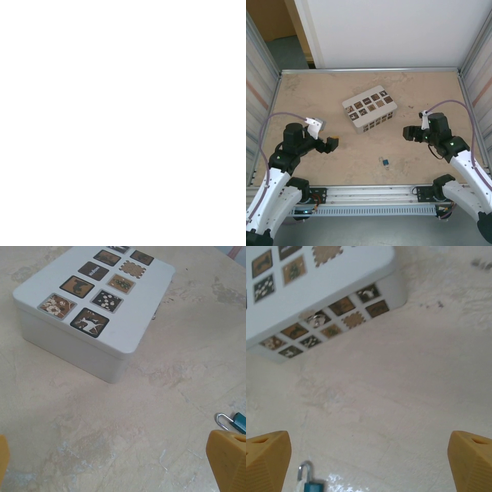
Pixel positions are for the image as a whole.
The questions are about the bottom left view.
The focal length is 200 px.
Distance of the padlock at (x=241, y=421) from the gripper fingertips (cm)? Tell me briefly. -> 30.6 centimeters from the fingertips.
